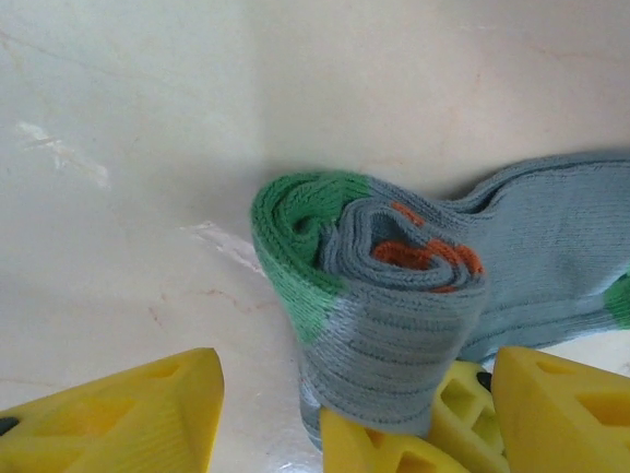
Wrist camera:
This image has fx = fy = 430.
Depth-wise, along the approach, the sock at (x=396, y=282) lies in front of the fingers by 2.1 centimeters.
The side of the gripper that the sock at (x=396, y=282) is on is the right.
